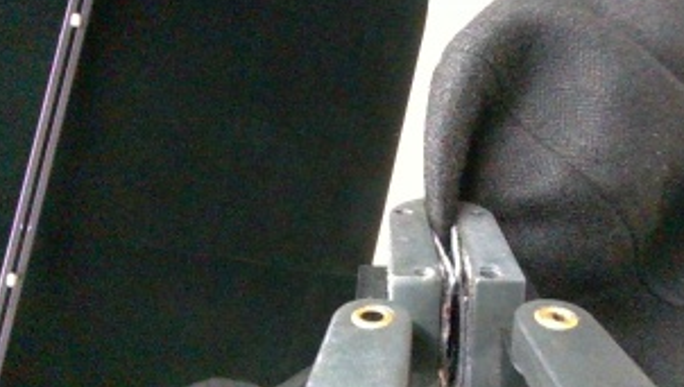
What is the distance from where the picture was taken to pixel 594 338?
6.6 cm

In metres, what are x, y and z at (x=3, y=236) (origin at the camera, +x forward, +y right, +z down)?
(0.958, -0.612, 0.080)

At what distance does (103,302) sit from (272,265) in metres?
0.36

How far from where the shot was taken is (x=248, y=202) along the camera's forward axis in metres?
1.15

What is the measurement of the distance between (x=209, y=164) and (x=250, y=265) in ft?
0.83

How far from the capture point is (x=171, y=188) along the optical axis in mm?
1074

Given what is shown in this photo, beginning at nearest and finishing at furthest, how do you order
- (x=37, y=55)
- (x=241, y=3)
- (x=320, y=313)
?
(x=37, y=55) → (x=241, y=3) → (x=320, y=313)

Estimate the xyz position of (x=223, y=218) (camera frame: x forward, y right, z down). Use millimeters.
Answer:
(1129, -261, 56)

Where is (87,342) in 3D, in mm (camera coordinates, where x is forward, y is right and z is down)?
(1054, -518, 307)

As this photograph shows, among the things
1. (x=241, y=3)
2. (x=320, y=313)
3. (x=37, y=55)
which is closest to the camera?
(x=37, y=55)

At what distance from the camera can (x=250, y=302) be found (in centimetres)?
118.5

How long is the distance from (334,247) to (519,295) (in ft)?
3.88

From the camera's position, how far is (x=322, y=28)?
1.16m

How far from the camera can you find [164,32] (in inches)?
40.45

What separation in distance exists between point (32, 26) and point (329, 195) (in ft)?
2.18

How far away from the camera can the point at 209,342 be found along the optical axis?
1161 millimetres

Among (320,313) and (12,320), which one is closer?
(12,320)

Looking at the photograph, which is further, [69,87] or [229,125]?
[229,125]

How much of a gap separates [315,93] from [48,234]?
0.61 meters

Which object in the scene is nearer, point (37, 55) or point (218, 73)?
point (37, 55)

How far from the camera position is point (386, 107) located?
49.44 inches

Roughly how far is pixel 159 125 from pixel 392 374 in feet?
3.50

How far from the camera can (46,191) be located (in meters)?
0.98
